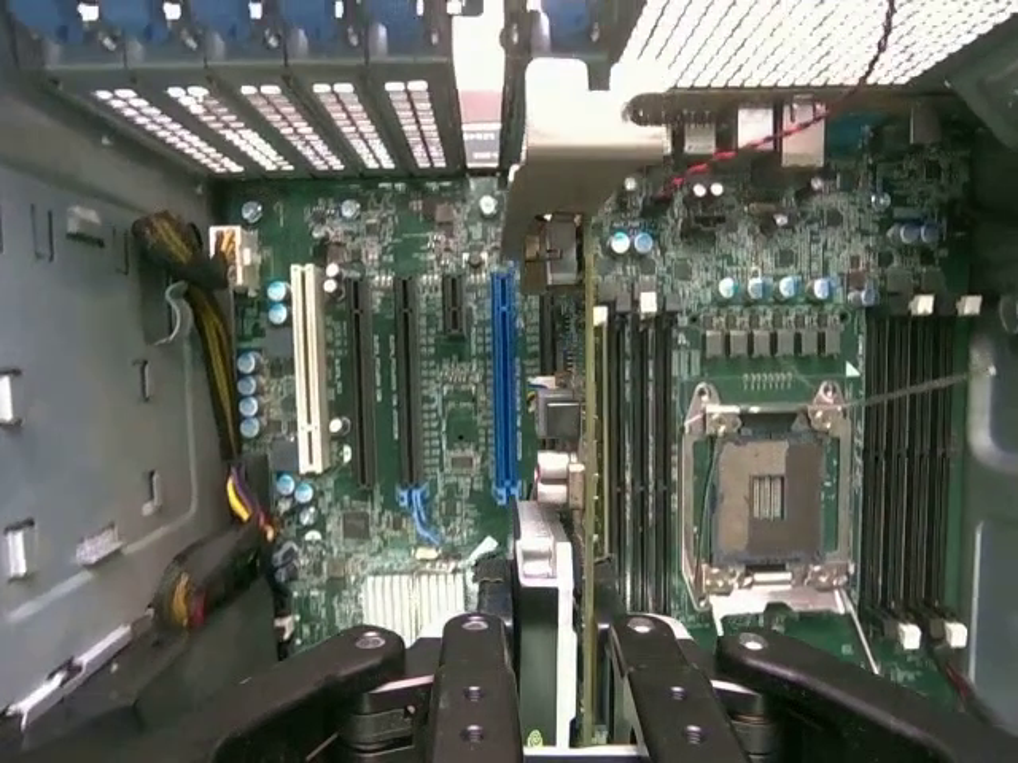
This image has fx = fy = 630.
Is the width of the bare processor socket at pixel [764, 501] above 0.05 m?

yes

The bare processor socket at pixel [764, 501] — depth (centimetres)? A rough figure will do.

28 cm

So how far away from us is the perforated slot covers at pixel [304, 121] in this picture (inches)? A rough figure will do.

8 in

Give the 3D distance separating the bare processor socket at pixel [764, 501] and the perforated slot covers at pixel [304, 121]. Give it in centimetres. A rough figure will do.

24 cm

